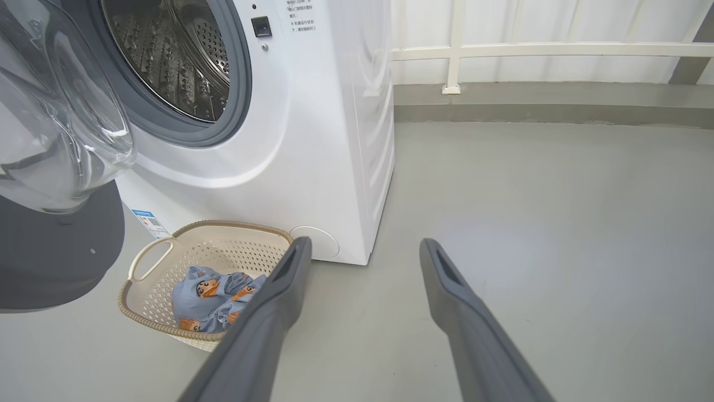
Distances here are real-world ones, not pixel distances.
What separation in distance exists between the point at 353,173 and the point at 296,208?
0.453 feet

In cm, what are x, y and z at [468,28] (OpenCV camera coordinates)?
(39.5, -60.7, 97.1)

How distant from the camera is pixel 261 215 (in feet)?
1.74

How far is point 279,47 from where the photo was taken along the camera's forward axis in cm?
33.1

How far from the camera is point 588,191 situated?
67.2cm

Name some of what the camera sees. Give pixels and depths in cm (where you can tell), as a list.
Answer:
- basket [150,263]: 49.8 cm
- clothes [206,292]: 47.1 cm
- door glass [56,128]

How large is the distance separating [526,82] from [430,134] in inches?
19.16

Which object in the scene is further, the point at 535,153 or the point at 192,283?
the point at 535,153

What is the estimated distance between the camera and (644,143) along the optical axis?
798 mm

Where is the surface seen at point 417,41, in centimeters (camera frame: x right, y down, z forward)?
(22.8, -59.2, 103.3)

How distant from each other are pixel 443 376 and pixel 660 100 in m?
1.15

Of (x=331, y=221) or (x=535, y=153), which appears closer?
(x=331, y=221)

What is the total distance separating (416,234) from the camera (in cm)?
63.4

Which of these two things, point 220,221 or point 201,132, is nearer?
point 201,132

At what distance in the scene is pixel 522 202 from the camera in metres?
0.67

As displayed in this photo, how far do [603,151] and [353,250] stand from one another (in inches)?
32.08

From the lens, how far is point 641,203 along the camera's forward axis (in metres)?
0.62

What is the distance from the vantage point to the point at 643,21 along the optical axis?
0.81m
